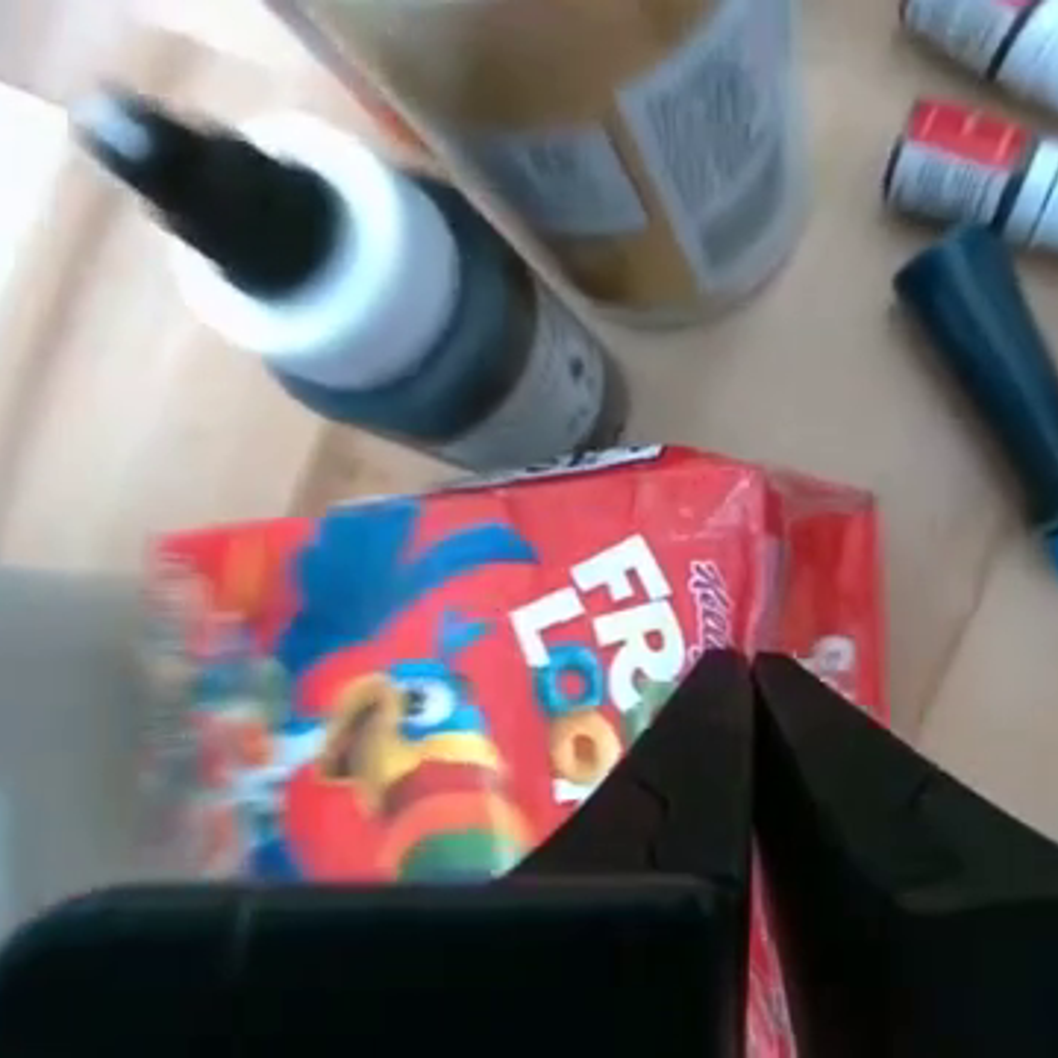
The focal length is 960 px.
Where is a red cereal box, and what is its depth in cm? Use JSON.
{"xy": [430, 648], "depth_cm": 13.6}
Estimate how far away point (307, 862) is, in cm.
14.4
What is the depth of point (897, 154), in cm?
17.2
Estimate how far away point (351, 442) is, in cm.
20.6
